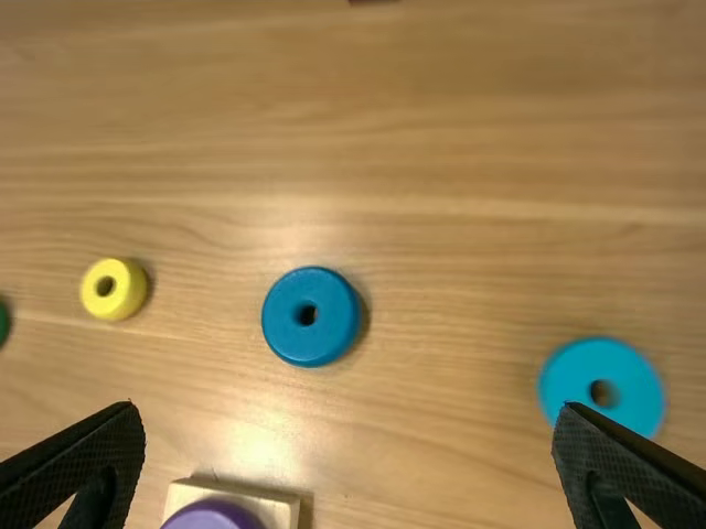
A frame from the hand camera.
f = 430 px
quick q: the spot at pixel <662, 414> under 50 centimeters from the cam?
Yes.
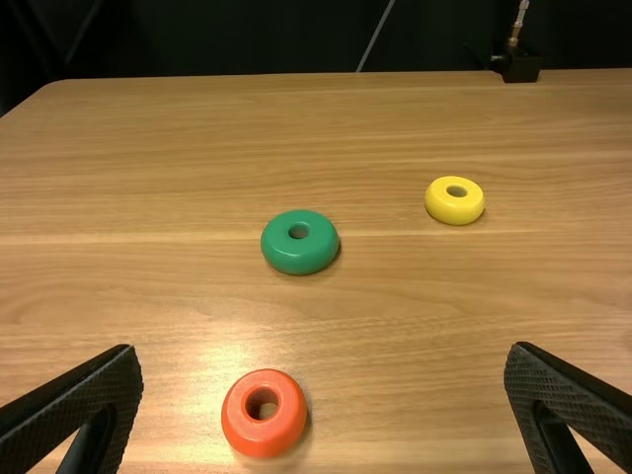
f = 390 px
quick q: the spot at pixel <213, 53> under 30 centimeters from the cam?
No.
